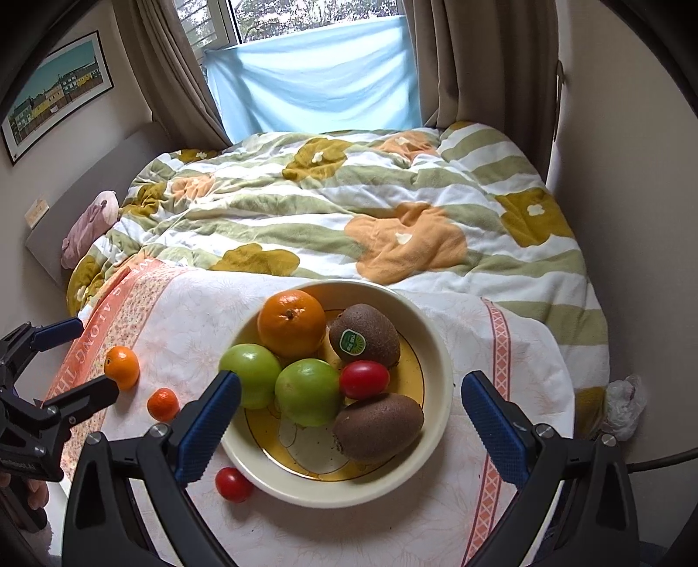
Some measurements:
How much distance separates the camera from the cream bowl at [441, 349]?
198 millimetres.
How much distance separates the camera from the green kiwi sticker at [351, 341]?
203 millimetres.
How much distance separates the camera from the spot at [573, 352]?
334 millimetres.
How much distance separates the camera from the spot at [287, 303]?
220 millimetres.
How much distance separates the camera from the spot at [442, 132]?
908 millimetres.
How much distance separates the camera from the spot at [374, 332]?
204 millimetres.
